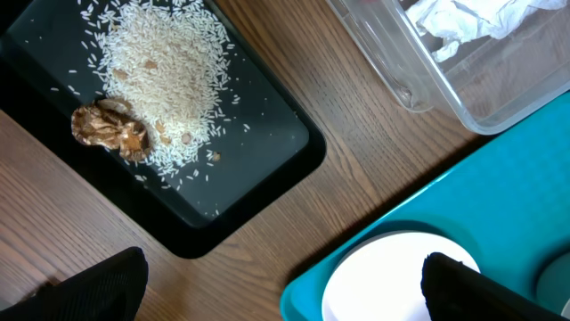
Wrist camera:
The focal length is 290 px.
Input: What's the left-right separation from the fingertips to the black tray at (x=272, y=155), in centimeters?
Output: 1.5 cm to the left.
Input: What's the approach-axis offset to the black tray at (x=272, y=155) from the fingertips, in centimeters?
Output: 19.7 cm.
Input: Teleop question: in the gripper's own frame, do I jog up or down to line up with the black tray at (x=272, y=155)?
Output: Down.
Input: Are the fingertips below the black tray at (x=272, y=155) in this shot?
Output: Yes.
